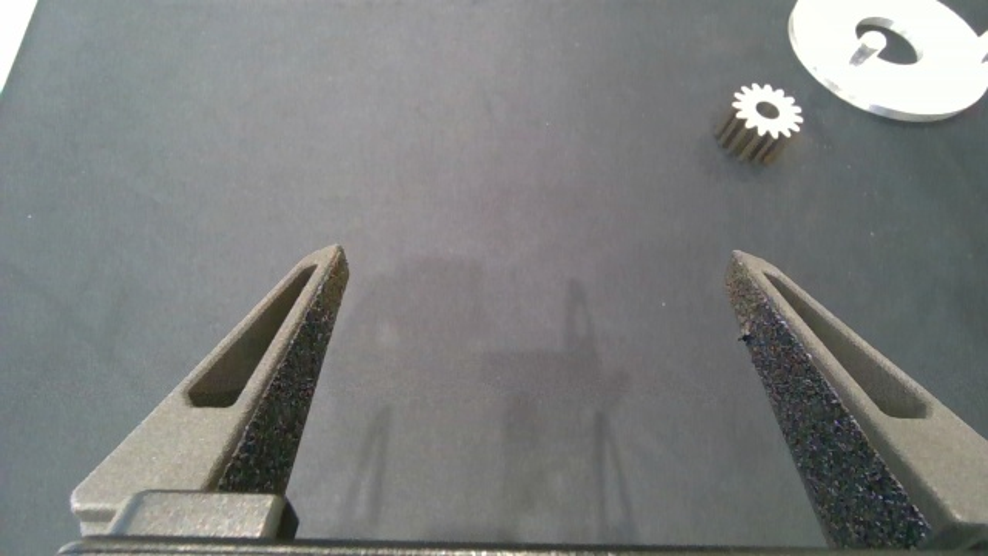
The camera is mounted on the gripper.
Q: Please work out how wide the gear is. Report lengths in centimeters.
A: 3.9cm
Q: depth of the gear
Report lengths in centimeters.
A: 28.8cm
